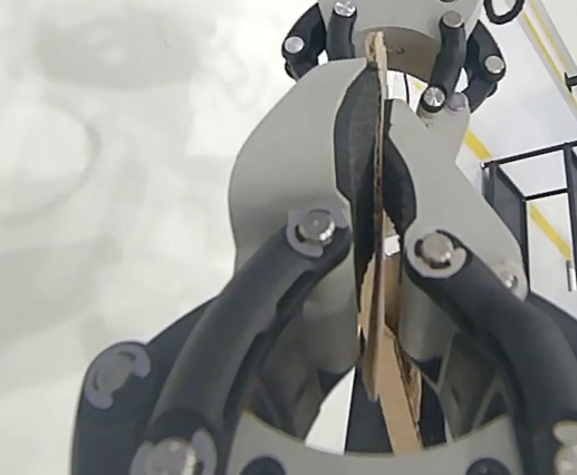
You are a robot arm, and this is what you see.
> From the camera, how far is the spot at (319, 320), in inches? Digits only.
3.6
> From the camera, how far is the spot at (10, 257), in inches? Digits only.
12.1
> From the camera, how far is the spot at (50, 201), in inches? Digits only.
12.8
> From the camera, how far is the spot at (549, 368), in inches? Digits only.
2.8
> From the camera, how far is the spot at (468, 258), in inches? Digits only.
3.4
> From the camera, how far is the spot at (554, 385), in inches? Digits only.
2.7
